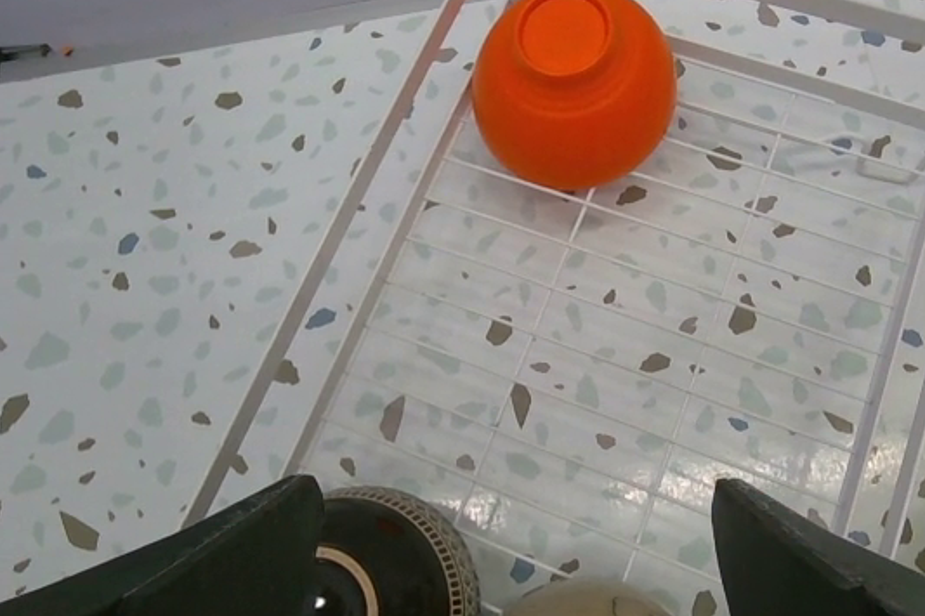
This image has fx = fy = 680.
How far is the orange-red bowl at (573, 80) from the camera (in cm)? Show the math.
Physical span ≈ 10.2 cm
Edge pixels: (500, 160), (646, 14)
Span in the image = √((646 - 500)² + (160 - 14)²) = 206 px
Depth = focal length × physical span / span in the image = 680 × 10.2 / 206 = 33.7 cm
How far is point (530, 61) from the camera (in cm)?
32.0
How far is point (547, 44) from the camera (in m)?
0.321
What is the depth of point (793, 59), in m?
0.427
